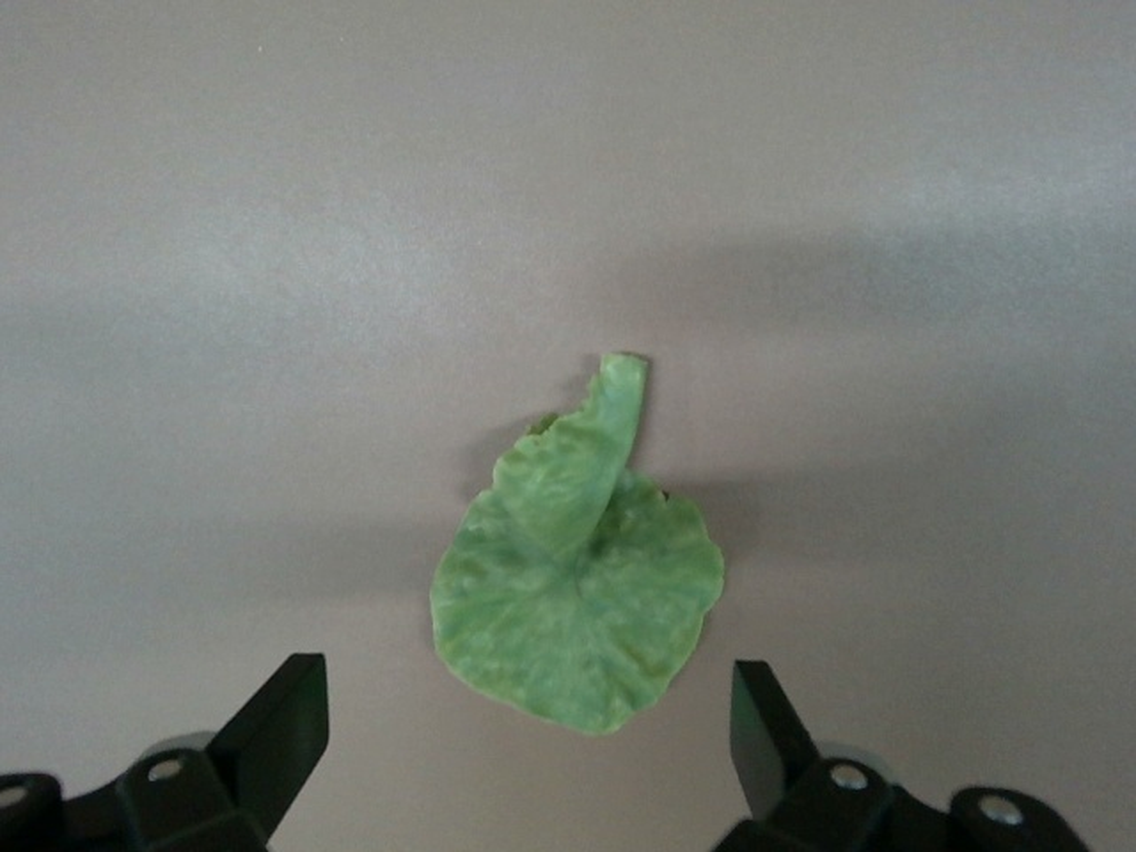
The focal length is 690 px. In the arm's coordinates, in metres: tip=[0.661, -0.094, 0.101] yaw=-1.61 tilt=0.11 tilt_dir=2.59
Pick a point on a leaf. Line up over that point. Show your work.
Leaf: pixel (579, 588)
Spot straight below the gripper: (557, 563)
Gap right in the image: about 0.008 m
Gap up in the image: about -0.016 m
Image right, in the arm's axes = (cos(yaw), sin(yaw)) = (cos(-1.61), sin(-1.61)) = (-0.039, -0.999)
Image up, in the arm's axes = (-sin(yaw), cos(yaw)) = (0.999, -0.039)
Move = gap right * image right + gap up * image up = 0.008 * (-0.039, -0.999) + (-0.016) * (0.999, -0.039) = (-0.016, -0.007) m
Goal = tip + move = (0.661, -0.094) + (-0.016, -0.007) = (0.645, -0.101) m
Distance to move = sqrt((-0.016)^2 + (-0.007)^2) = 0.017 m
Already lined up (within 0.02 m)? 0.017 < 0.02, so yes
